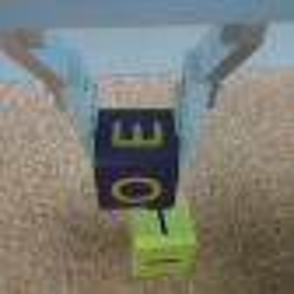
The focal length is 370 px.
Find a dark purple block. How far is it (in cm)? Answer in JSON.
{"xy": [127, 173], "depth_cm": 17.0}
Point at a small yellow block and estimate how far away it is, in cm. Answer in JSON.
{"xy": [166, 246], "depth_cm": 20.0}
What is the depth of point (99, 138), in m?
0.173
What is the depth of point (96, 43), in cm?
34.5
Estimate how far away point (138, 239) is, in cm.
19.8
